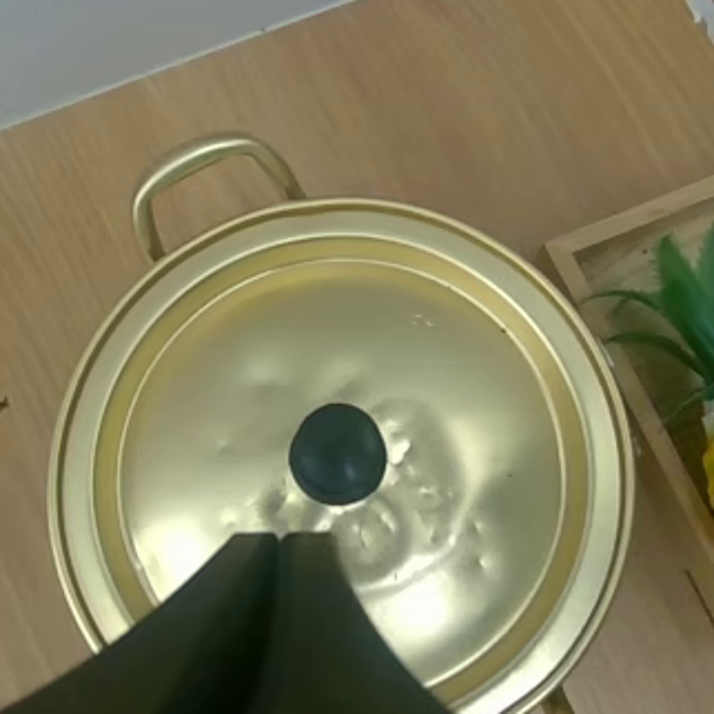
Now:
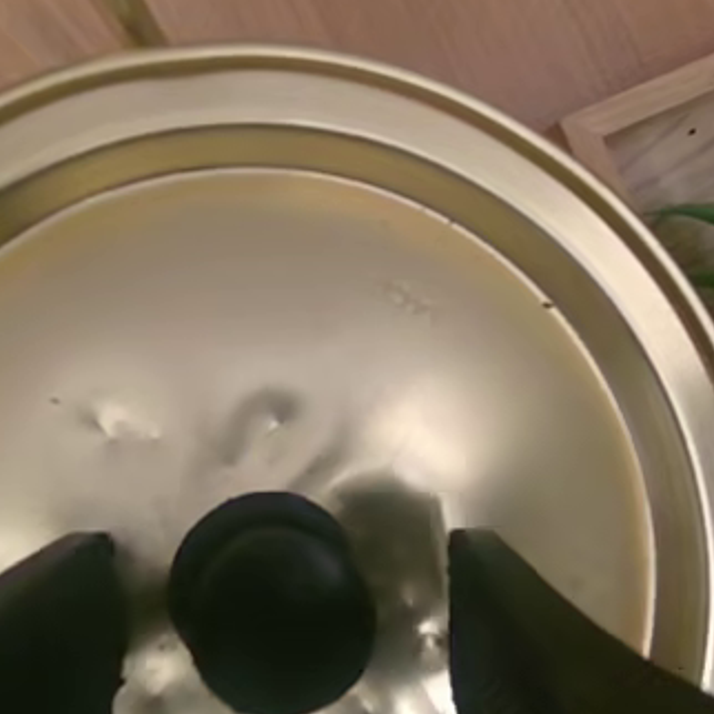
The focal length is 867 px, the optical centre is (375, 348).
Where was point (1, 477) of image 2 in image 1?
[213, 403]
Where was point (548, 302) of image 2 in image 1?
[505, 328]
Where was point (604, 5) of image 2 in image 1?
[588, 177]
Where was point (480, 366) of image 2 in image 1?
[461, 358]
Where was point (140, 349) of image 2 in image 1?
[284, 344]
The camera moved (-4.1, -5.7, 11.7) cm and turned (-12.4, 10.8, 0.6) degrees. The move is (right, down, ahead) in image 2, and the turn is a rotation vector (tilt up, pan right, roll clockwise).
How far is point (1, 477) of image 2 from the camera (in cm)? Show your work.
Same point in image 1: (213, 403)
Lens distortion: small
With the camera's turn undone = (213, 403) rotated by (12.4, -10.8, -0.6) degrees = (32, 214)
Parallax in y = 214 - 477 = -263 px
Pixels from centre = 214 - 348 = -134 px
Depth = (focal length * move down - pixels from centre * move ahead) / parallax = (867 * (-5.7) - (-134) * 11.7) / (-263) = (-4941.9 - (-1567.8)) / (-263) = -3374.1 / (-263) = 12.8 cm
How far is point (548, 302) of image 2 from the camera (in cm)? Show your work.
Same point in image 1: (505, 328)
Lens distortion: small
With the camera's turn undone = (505, 328) rotated by (12.4, -10.8, -0.6) degrees = (340, 136)
Parallax in x = 340 - 548 = -208 px
Pixels from centre = 340 - 375 = -35 px
Depth = (focal length * move right - pixels from centre * move ahead) / parallax = (867 * (-4.1) - (-35) * 11.7) / (-208) = (-3554.7 - (-409.5)) / (-208) = -3145.2 / (-208) = 15.1 cm
